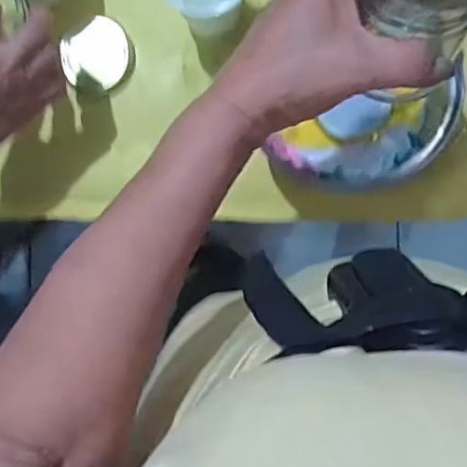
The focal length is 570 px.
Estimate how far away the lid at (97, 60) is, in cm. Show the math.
Edges: (66, 78), (127, 35)
Real span ≈ 7.0 cm
Span in the image = √((127 − 66)² + (78 − 35)²) = 75 px
Distance = focal length × real span / span in the image = 570 × 7.0 / 75 = 53.2 cm
